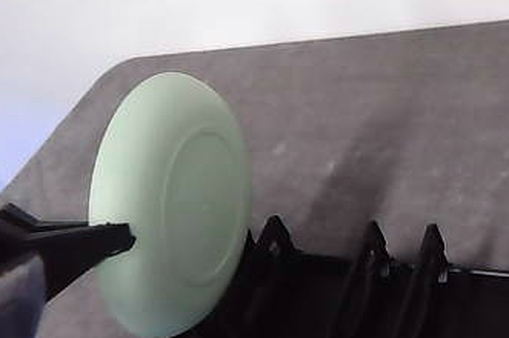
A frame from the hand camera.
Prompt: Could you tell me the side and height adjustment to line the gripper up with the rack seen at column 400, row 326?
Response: 7.5 centimetres right and 21.5 centimetres down

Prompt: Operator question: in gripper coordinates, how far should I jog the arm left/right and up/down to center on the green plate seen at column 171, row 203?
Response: 8.0 centimetres left and 14.2 centimetres down

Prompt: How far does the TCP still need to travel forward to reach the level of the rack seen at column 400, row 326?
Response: Approximately 27.3 centimetres

